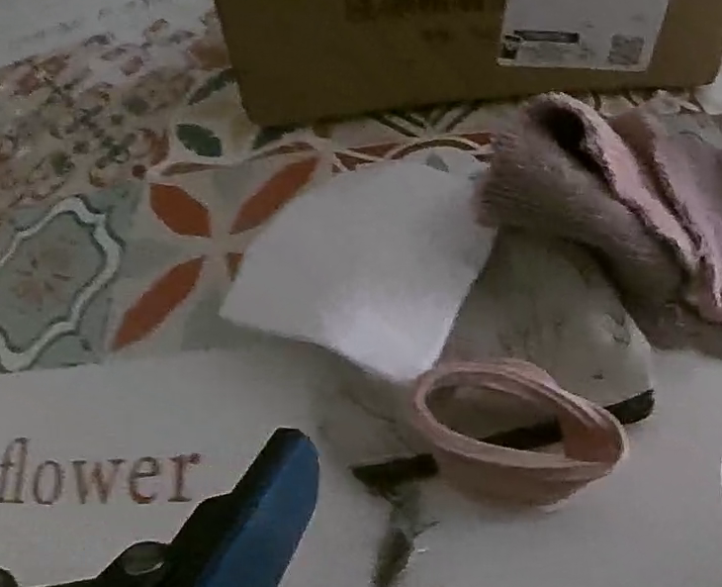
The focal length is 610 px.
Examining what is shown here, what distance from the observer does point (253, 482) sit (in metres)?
0.098

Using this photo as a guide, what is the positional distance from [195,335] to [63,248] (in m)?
0.097

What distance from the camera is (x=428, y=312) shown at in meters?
0.176

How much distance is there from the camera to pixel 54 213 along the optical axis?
0.278m

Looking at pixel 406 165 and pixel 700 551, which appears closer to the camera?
pixel 700 551

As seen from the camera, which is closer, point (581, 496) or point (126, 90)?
point (581, 496)

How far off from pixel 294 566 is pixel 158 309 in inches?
4.40

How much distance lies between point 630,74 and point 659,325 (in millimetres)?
137

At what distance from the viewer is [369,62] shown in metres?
0.250

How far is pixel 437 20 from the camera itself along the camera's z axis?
0.765 feet

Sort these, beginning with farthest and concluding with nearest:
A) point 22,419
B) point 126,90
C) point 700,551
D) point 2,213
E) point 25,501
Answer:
1. point 126,90
2. point 2,213
3. point 22,419
4. point 25,501
5. point 700,551

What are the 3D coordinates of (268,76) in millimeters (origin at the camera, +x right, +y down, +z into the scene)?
(-44, -93, 256)

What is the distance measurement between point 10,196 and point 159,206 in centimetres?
11.2

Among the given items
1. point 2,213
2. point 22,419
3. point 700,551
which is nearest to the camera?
point 700,551

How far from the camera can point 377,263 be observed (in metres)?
0.185

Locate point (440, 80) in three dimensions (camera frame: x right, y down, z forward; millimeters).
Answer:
(33, -95, 258)

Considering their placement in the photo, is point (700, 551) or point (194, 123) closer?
point (700, 551)

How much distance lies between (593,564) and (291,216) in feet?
0.480

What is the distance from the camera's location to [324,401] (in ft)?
0.624

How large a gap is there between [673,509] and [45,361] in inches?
9.04

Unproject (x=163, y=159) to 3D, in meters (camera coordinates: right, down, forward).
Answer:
(-0.100, -0.063, 0.286)

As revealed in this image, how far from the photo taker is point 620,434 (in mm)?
144

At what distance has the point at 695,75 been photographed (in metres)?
0.250
